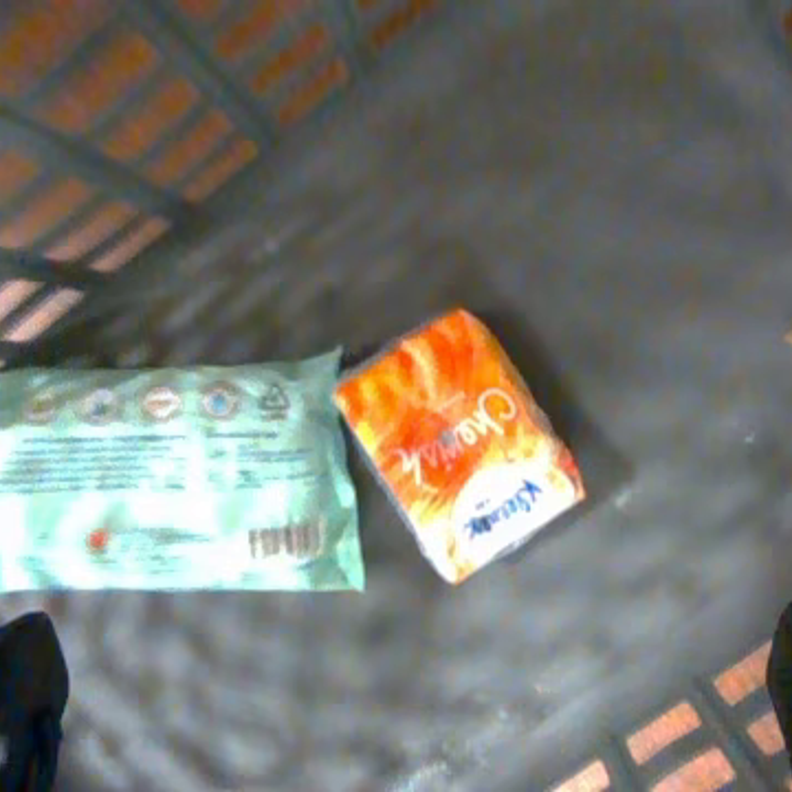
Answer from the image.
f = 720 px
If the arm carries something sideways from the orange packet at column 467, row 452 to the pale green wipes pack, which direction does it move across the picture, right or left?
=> left
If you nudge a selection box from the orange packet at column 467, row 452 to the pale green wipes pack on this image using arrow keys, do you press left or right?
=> left
